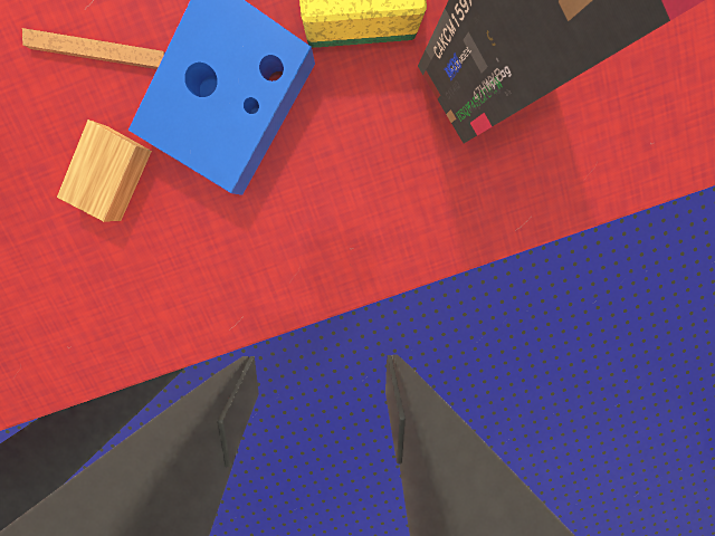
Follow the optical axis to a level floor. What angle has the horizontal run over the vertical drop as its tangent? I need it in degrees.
10
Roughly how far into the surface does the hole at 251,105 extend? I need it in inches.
0.6
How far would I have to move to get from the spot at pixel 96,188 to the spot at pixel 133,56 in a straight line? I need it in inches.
3.5
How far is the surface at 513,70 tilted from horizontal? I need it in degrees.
90
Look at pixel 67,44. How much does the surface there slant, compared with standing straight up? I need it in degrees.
90
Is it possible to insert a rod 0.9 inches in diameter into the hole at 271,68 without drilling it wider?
no
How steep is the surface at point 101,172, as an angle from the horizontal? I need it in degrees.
0
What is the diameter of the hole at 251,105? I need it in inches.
0.4
